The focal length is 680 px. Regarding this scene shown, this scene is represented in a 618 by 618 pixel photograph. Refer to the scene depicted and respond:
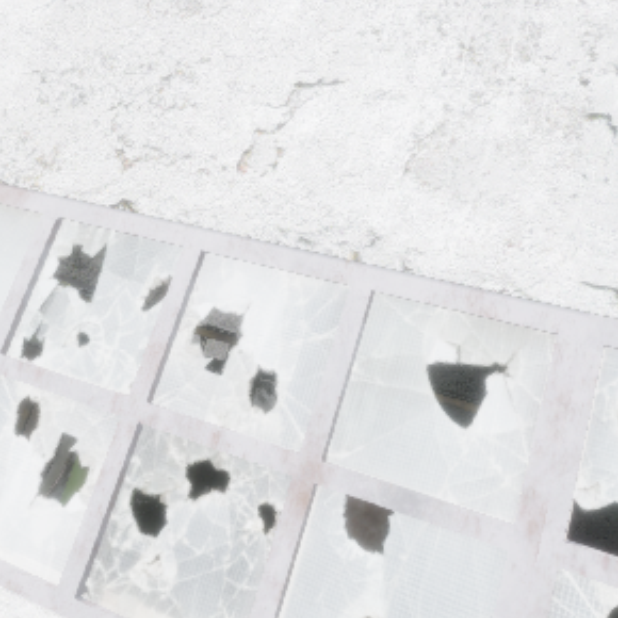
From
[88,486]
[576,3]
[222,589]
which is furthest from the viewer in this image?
[222,589]

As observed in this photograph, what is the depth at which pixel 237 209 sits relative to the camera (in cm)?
474

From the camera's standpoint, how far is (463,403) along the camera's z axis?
9.91 metres

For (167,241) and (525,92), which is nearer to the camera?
(525,92)

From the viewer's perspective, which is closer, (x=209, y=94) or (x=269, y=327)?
(x=209, y=94)

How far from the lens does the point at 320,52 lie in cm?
474

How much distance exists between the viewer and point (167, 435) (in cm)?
1542

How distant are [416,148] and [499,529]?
7.60 feet

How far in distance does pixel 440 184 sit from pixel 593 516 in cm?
1849

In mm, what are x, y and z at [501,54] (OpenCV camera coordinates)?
(1259, -1668, 4162)

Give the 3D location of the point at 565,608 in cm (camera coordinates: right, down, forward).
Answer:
(738, 843, 1954)

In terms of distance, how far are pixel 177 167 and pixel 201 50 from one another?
963mm

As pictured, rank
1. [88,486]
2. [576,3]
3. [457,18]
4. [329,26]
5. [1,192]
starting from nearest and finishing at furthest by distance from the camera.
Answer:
[576,3], [457,18], [329,26], [1,192], [88,486]

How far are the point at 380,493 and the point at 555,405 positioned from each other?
43.4 inches

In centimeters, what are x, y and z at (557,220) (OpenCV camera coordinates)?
(147, -52, 381)

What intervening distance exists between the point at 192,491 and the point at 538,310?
14.5 meters

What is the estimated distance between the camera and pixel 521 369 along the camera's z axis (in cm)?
2126

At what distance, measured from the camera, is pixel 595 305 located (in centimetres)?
363

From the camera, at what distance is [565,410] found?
11.9ft

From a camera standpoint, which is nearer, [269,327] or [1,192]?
[1,192]

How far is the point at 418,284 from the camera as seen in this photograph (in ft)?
13.6

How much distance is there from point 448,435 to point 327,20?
322 inches

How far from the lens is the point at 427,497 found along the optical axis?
12.7 feet
